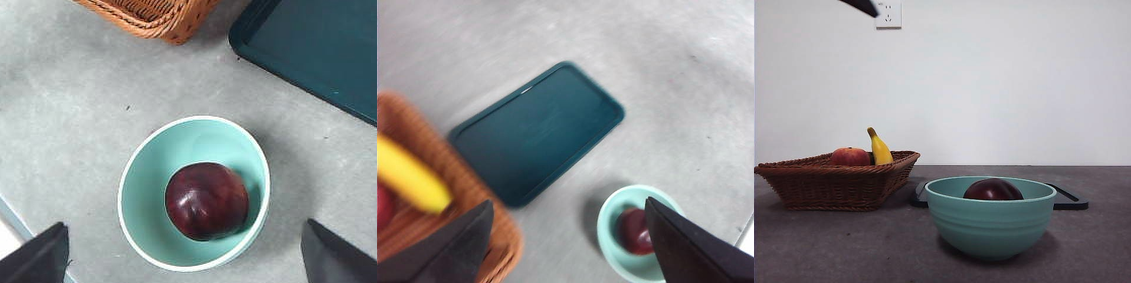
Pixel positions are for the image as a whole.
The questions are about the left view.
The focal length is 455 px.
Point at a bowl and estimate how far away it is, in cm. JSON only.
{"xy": [145, 188], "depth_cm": 37.5}
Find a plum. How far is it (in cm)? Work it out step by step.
Location: (207, 201)
Endpoints: (165, 201), (248, 201)
Size in the image = 248 - 165 = 83 px
Real size: about 6.4 cm
Depth = focal length * real size / size in the image = 455 * 6.4 / 83 = 35.1 cm
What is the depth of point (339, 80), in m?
0.391
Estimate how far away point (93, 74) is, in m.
0.506
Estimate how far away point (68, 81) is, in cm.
51.6
